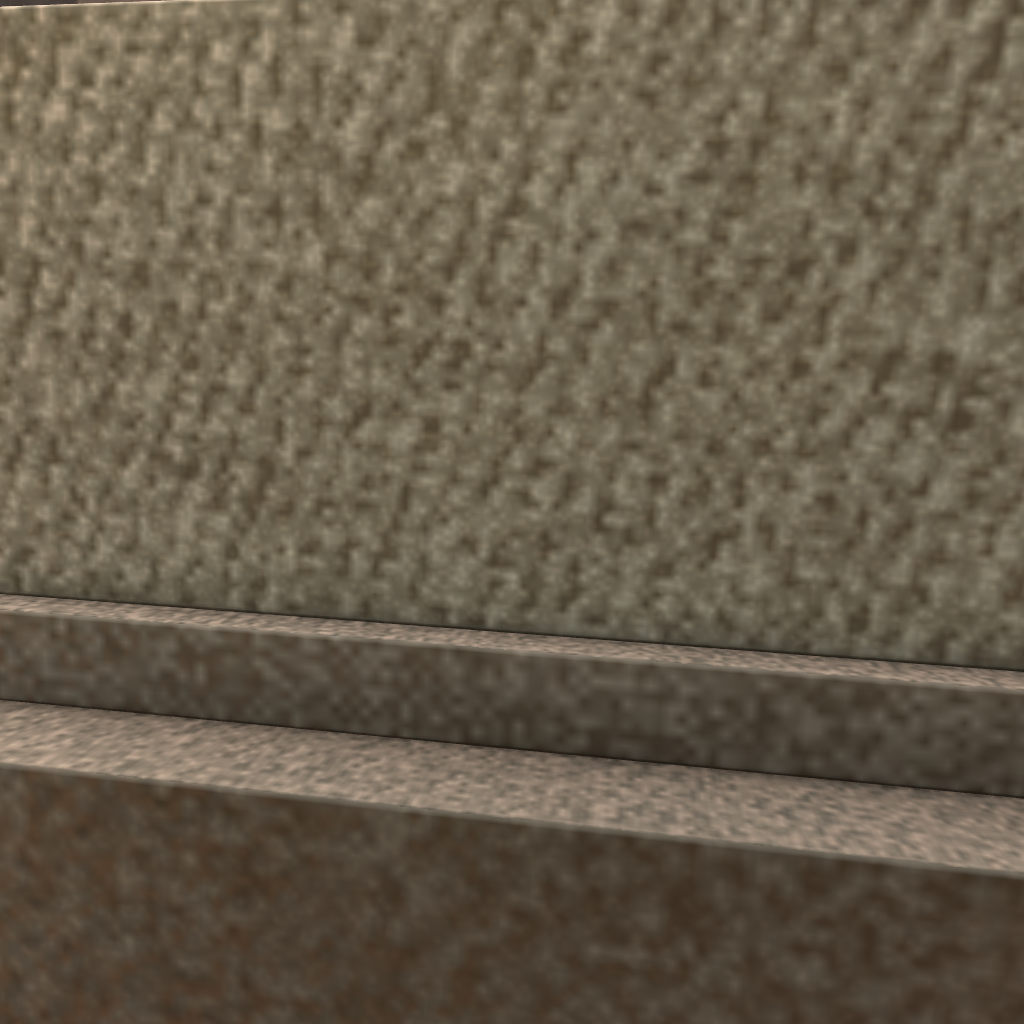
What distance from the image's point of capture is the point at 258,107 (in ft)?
1.033

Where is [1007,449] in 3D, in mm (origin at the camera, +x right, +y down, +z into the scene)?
(176, -22, 293)

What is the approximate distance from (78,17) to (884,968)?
1.452 feet

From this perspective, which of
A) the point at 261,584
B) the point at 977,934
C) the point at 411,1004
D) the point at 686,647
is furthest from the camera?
the point at 261,584

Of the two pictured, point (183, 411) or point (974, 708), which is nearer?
point (974, 708)

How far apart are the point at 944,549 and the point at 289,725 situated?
10.17 inches

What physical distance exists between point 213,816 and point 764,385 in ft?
0.810

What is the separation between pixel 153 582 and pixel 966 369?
329mm

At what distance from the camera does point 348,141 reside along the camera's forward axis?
0.312m

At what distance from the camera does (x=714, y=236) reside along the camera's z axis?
297mm

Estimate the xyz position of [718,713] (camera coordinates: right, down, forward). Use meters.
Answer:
(0.076, 0.074, 0.301)

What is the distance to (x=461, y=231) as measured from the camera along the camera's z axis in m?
0.310

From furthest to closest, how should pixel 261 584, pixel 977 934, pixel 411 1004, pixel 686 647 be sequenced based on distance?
pixel 261 584 > pixel 686 647 > pixel 411 1004 > pixel 977 934

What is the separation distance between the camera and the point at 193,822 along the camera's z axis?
283mm

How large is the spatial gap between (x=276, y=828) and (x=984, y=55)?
353 mm

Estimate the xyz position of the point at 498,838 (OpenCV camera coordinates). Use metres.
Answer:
(-0.004, 0.106, 0.267)

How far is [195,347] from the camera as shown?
0.332 metres

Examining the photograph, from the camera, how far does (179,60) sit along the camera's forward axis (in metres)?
0.317

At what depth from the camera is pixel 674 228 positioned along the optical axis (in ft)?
0.980

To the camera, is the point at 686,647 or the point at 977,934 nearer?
the point at 977,934

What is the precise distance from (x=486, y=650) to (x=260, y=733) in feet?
0.317

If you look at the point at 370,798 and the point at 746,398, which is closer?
the point at 370,798

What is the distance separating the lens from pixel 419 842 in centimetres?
27.1
